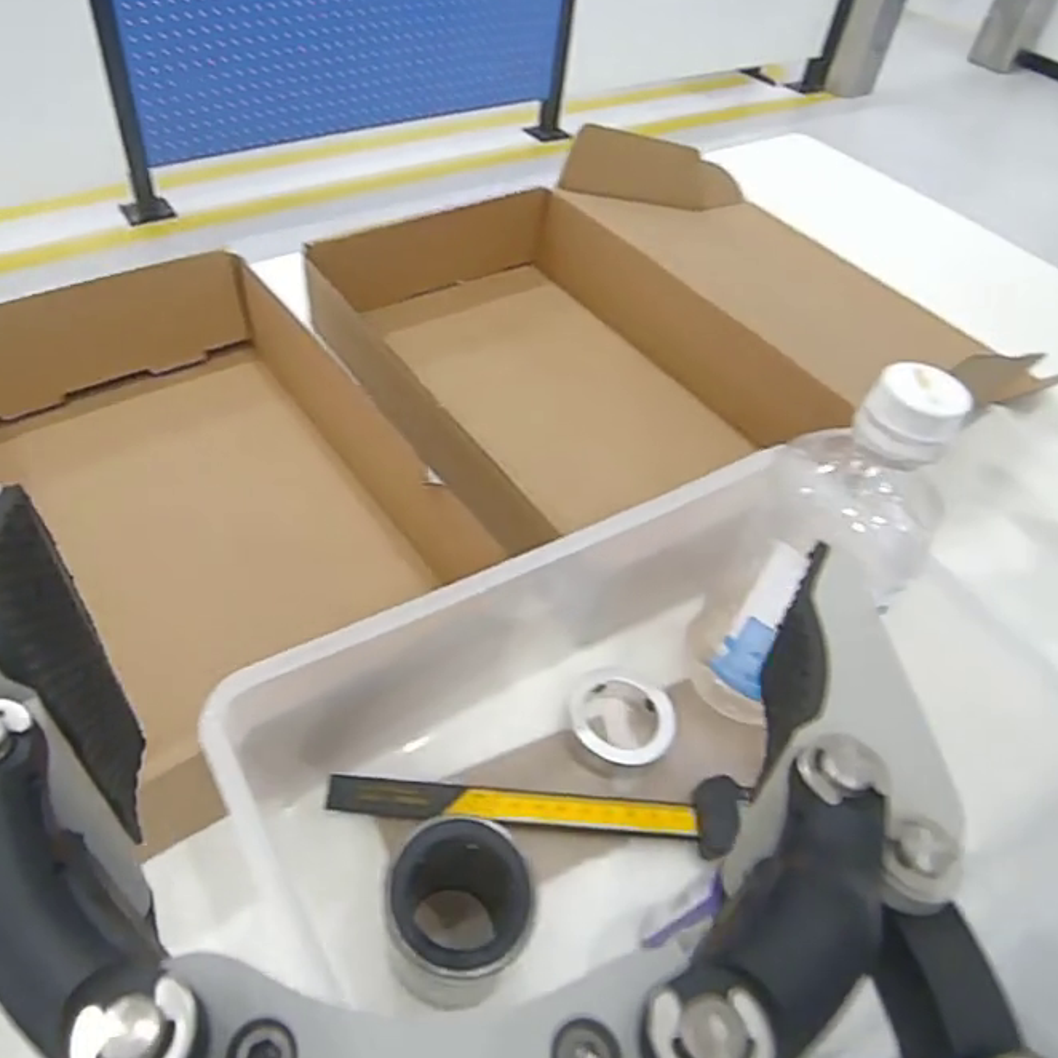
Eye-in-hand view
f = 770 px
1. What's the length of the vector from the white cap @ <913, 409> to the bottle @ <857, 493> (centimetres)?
4.2
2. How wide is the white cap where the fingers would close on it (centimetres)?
3.0
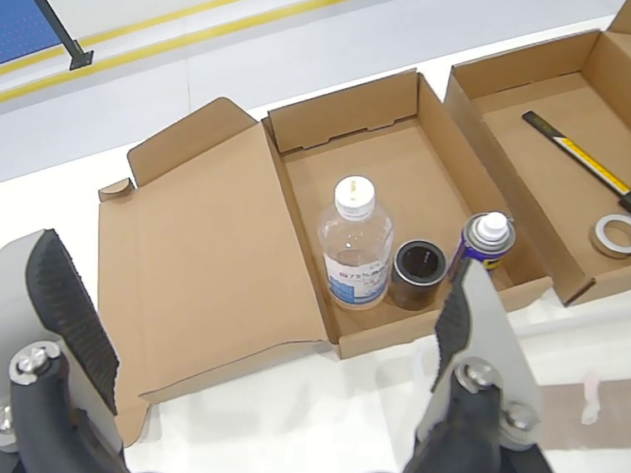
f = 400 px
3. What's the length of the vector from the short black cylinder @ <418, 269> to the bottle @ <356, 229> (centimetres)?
12.2
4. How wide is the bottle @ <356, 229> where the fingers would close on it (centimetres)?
6.0
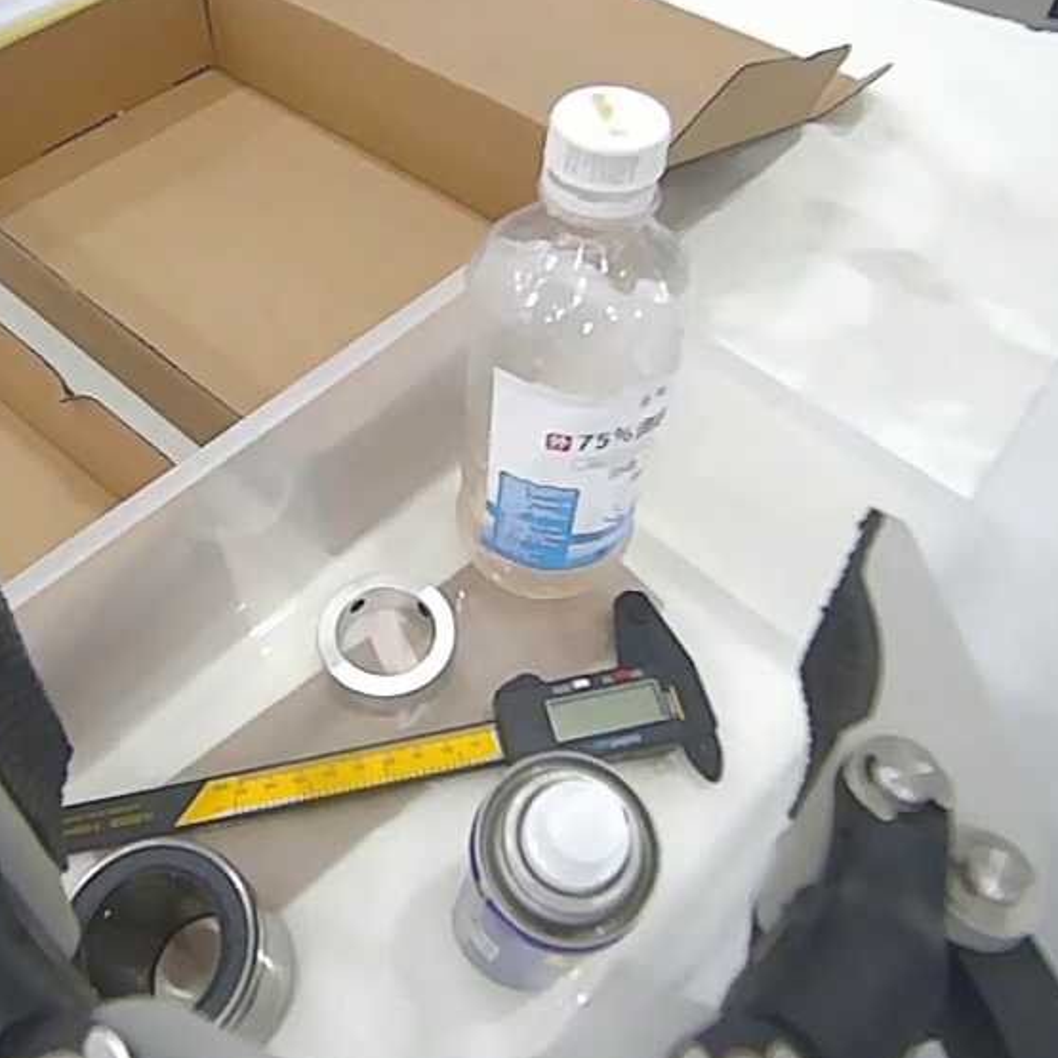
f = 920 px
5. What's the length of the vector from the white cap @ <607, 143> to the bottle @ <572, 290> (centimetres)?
3.9
